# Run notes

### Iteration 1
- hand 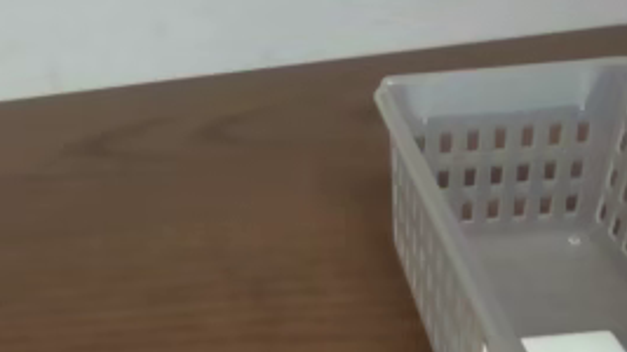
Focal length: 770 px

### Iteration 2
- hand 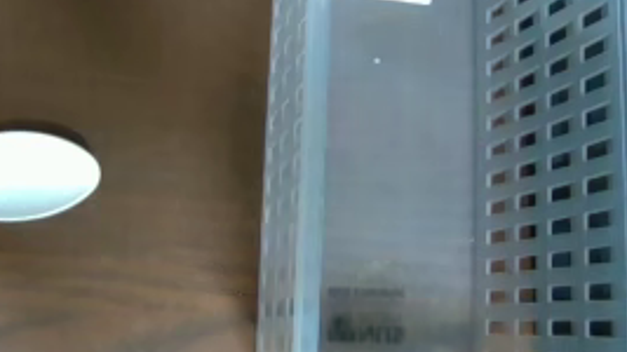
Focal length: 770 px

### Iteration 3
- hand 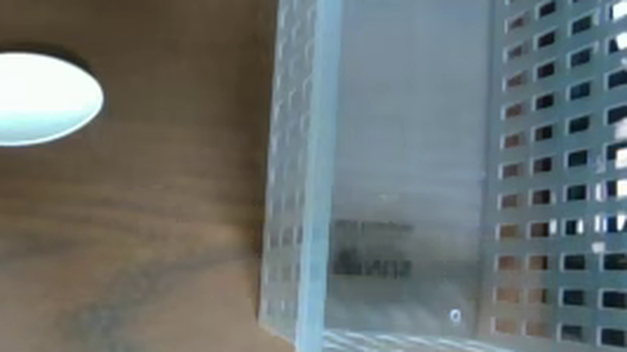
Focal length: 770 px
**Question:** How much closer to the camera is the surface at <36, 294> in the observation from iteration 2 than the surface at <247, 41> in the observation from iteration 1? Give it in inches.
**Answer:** 12.2

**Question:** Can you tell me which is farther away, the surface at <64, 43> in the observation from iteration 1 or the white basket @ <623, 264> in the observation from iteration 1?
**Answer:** surface at <64, 43> in the observation from iteration 1

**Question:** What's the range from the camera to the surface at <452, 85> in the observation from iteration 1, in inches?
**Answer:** 15.0

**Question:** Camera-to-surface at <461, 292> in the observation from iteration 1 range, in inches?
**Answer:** 10.4

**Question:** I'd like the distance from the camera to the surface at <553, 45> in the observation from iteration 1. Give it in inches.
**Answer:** 25.5

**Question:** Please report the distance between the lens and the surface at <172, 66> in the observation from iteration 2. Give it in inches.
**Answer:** 13.3

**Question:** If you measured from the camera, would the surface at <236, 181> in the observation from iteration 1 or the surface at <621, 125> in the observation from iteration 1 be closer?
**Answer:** surface at <621, 125> in the observation from iteration 1

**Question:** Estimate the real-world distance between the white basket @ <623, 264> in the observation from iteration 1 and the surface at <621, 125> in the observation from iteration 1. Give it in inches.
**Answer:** 2.6

